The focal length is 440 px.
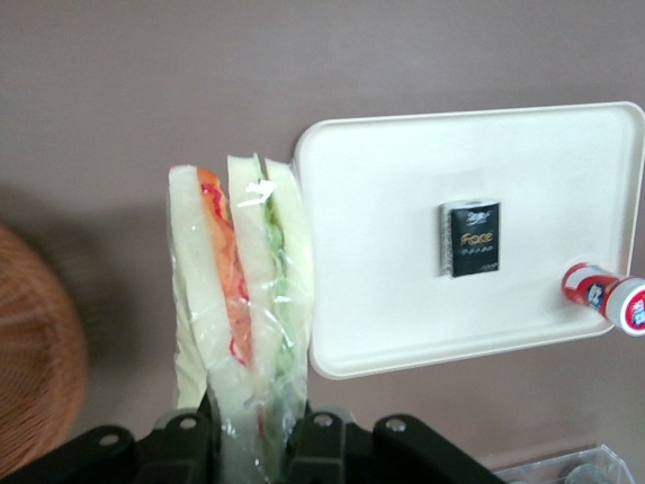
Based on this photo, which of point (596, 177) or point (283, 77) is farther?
point (596, 177)

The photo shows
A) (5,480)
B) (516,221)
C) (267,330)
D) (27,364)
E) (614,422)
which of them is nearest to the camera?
(5,480)

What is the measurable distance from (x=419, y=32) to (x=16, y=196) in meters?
0.394

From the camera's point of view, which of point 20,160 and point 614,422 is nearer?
point 20,160

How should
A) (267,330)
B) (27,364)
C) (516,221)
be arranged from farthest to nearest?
1. (516,221)
2. (27,364)
3. (267,330)

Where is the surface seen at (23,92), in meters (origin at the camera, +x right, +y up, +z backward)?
(-0.251, 0.125, -0.358)

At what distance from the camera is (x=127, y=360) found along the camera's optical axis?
0.427 meters

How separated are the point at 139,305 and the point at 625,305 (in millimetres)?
480

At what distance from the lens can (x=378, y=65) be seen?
41.2 centimetres

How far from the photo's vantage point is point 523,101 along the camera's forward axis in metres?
0.450

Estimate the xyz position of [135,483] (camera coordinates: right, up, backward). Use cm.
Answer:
(-3.7, -4.7, -8.4)

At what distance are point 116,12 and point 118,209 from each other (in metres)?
0.166

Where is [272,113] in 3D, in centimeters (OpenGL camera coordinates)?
(-4.6, 11.9, -40.2)

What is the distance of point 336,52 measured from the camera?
15.80 inches

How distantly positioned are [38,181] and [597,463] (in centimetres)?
73.2

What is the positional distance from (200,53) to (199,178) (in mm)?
281

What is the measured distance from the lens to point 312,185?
16.65 inches

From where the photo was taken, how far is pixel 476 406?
0.526m

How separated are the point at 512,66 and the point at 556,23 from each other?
0.200ft

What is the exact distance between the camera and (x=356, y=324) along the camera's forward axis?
0.468 metres

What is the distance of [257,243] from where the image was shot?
0.136m

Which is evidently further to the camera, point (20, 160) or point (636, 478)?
point (636, 478)

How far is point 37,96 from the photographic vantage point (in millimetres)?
360
